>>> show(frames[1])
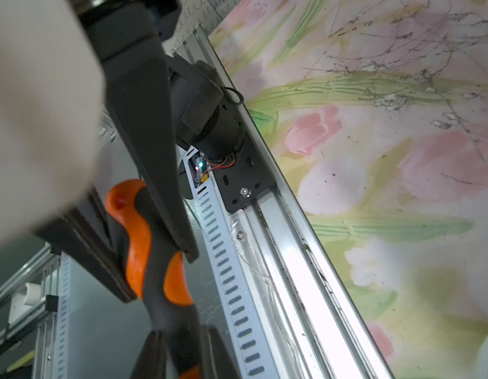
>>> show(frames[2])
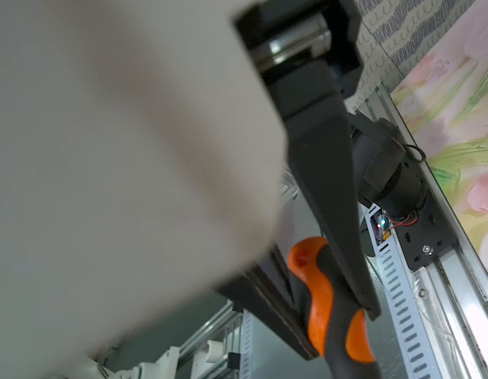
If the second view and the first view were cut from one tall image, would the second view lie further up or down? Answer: up
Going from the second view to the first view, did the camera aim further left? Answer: no
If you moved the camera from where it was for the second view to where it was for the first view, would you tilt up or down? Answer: down
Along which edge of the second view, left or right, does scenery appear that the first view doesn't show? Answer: left
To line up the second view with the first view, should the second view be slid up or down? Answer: up
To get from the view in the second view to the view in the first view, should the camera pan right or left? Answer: right
